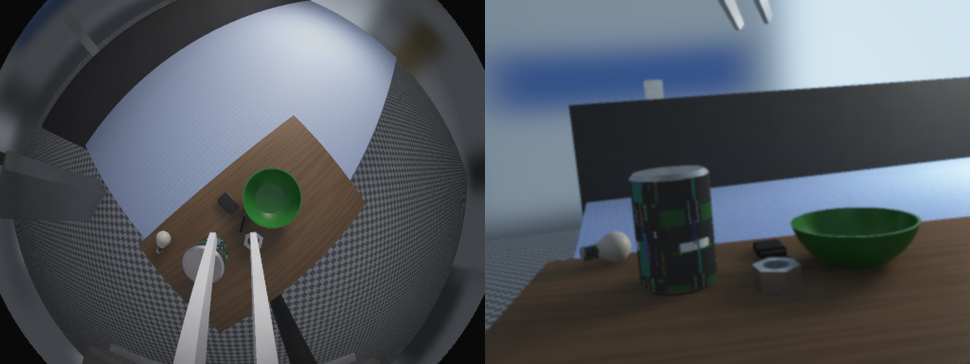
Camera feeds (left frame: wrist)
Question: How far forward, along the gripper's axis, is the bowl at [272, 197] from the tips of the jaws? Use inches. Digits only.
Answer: 8.5

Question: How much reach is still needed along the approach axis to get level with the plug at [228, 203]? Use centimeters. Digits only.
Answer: 20.1

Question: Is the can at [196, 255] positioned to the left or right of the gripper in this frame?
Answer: left

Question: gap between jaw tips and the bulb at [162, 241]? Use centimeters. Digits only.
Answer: 27.1

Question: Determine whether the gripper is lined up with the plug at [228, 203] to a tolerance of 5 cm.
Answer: no

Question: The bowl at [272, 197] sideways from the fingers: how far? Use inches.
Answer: right 3.0

